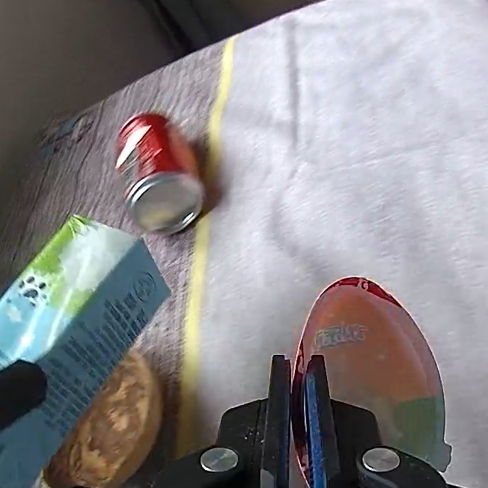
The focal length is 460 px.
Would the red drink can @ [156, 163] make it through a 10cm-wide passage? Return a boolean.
true
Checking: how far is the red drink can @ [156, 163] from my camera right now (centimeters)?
From the lens, the red drink can @ [156, 163] is about 30.0cm away.
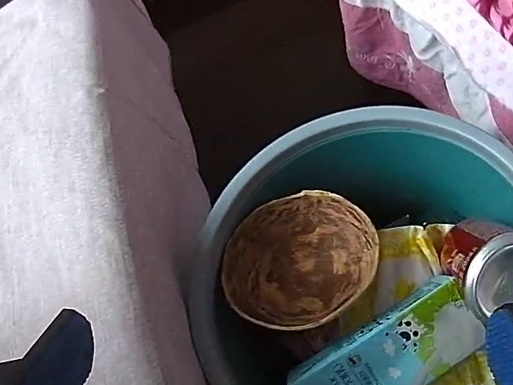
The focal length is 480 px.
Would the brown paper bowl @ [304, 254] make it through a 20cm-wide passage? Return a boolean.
true
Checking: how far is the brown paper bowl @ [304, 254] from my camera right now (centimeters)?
From the lens, the brown paper bowl @ [304, 254] is about 33.9cm away.
